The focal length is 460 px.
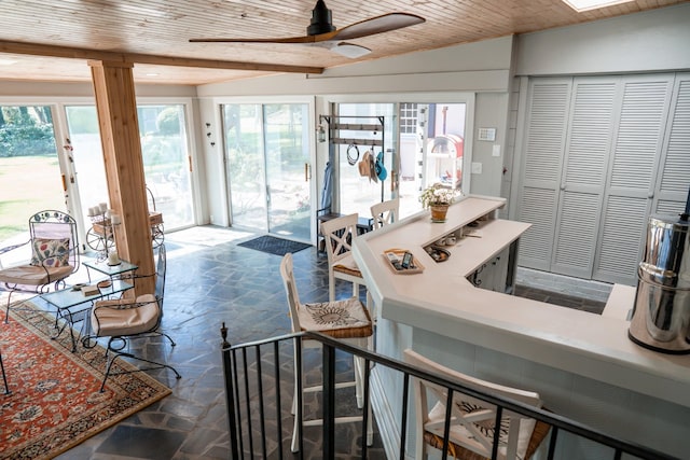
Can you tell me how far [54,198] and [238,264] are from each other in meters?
2.86

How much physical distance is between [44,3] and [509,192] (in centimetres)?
470

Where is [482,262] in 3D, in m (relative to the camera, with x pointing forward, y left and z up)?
(3.16, -0.95, -0.22)

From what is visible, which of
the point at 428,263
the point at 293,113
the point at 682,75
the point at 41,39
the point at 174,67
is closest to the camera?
the point at 428,263

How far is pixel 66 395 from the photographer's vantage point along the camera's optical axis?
3.46 m

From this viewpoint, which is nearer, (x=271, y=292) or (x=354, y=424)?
(x=354, y=424)

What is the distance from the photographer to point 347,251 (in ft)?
13.4

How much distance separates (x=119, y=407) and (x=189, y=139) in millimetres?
5682

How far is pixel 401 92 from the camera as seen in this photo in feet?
18.7

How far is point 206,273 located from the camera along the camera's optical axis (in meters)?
5.96

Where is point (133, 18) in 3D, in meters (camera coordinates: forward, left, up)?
(2.91, 1.34, 1.34)

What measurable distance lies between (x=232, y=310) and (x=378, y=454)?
2498 mm

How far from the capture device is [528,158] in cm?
530

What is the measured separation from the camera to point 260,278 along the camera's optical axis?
5742 mm

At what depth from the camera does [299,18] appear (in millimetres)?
3227

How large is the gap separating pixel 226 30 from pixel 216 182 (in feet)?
16.6

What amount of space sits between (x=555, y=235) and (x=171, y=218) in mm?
6147

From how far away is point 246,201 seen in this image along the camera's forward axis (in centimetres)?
809

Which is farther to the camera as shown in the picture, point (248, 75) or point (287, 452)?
point (248, 75)

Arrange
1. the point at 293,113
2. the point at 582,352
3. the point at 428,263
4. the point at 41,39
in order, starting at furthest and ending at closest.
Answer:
1. the point at 293,113
2. the point at 41,39
3. the point at 428,263
4. the point at 582,352

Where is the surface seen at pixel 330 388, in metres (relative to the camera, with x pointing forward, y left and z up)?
(1.61, 0.05, -0.56)

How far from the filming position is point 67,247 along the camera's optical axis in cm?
514

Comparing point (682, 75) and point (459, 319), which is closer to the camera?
point (459, 319)
